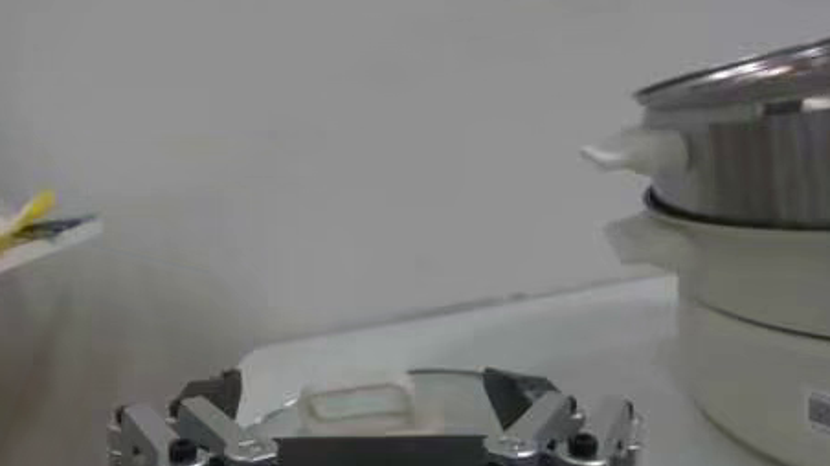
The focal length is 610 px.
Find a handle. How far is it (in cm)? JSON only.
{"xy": [647, 151], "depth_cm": 35.0}
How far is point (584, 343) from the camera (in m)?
0.564
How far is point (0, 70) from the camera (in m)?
0.800
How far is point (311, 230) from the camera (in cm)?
75.4
